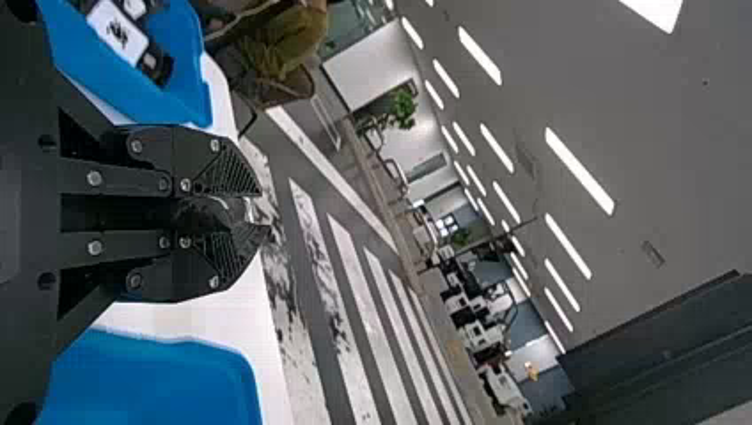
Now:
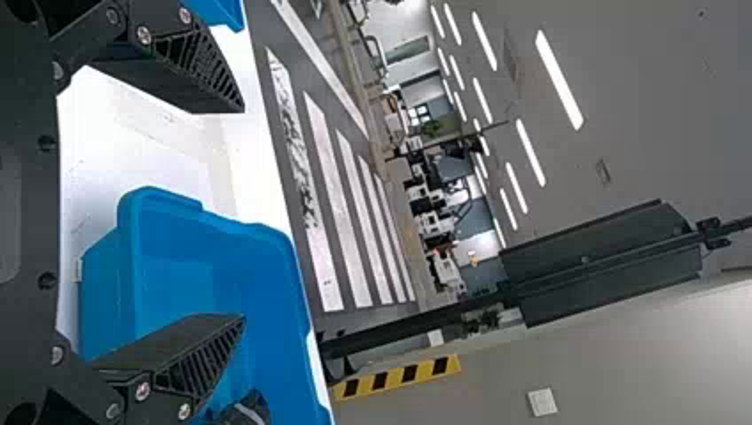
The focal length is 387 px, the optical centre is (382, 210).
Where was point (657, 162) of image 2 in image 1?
[711, 234]
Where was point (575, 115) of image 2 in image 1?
[605, 201]
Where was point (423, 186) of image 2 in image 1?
[461, 296]
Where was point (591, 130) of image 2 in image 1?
[625, 211]
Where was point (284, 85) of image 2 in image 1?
[307, 210]
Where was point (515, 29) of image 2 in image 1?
[523, 131]
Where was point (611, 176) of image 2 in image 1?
[662, 256]
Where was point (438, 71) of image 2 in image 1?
[459, 182]
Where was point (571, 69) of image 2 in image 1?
[588, 158]
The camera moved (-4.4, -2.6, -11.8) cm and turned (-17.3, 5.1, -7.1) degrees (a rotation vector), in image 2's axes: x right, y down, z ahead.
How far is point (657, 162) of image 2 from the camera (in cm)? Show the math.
In image 1: (711, 234)
Lens distortion: small
With the camera's turn undone = (711, 234) rotated by (17.3, -5.1, 7.1) degrees = (661, 155)
Parallax in y = 155 - 162 = -7 px, too small to triangulate
Estimated depth ≈ 312.3 cm
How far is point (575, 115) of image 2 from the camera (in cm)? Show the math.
In image 1: (605, 201)
Lens distortion: small
With the camera's turn undone = (605, 201) rotated by (17.3, -5.1, 7.1) degrees = (576, 109)
Parallax in y = 109 - 115 = -6 px, too small to triangulate
Estimated depth ≈ 430.9 cm
